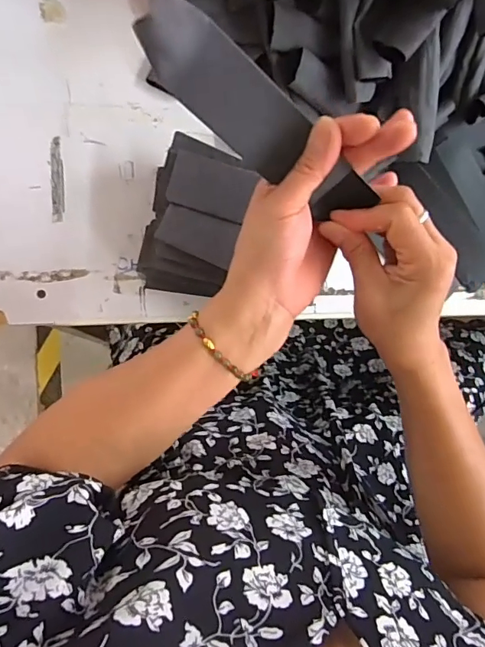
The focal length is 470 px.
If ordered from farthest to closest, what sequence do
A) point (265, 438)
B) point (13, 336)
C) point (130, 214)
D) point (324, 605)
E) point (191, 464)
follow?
point (13, 336) > point (130, 214) > point (265, 438) > point (191, 464) > point (324, 605)

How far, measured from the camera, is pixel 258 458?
40.1 centimetres

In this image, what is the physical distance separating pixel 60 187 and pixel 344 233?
0.292 m

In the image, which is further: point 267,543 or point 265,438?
point 265,438

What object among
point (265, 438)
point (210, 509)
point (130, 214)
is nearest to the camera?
point (210, 509)

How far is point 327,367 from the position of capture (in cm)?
74.7

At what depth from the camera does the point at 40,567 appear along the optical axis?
0.758ft

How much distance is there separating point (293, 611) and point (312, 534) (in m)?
0.056

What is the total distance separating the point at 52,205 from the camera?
46.2cm

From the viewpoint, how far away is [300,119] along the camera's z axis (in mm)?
296

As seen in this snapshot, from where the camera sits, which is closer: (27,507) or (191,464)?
(27,507)

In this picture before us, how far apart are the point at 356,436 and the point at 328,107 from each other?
37.1 centimetres

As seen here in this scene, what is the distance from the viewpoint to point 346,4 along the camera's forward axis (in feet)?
1.428

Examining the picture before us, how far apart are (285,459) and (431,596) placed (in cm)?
15.9

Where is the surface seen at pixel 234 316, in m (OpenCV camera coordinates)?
(-0.005, -0.004, 0.317)

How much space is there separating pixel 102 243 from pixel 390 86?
320 millimetres

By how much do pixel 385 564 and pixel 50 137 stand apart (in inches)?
18.37

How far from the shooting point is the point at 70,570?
0.231 metres

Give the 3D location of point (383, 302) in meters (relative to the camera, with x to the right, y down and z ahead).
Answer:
(0.095, -0.014, 0.314)

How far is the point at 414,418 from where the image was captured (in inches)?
14.38

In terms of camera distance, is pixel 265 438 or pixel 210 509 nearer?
pixel 210 509

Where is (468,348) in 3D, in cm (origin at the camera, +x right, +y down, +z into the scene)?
(33.6, 3.8, 68.9)

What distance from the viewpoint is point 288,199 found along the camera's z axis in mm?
301
